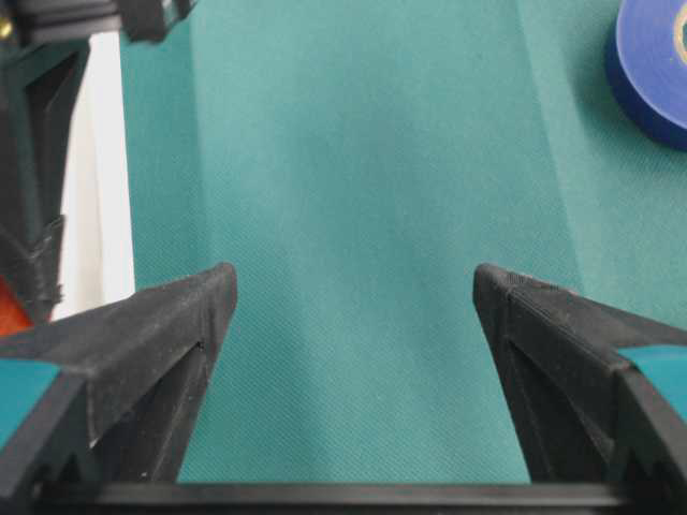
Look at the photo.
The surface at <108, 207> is 0.04 m above the table.
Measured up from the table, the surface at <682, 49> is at 0.02 m.
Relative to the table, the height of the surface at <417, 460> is 0.00 m.
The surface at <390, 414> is 0.00 m above the table.
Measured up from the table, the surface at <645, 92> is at 0.02 m.
